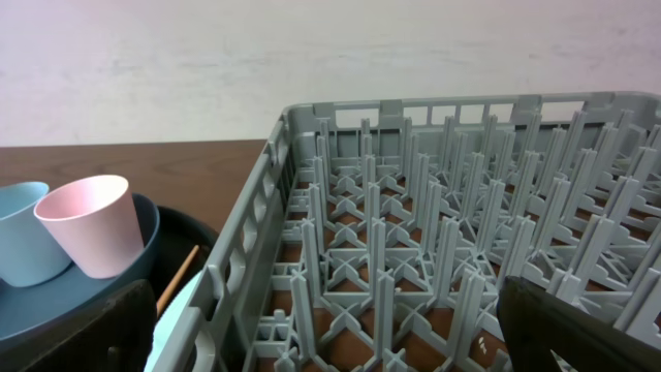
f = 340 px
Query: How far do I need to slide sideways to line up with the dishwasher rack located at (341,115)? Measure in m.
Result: 0.017 meters right, more or less.
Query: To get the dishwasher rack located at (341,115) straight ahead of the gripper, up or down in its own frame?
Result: It's down in the gripper's frame.
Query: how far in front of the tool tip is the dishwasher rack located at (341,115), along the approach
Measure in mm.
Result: About 419 millimeters along the axis.
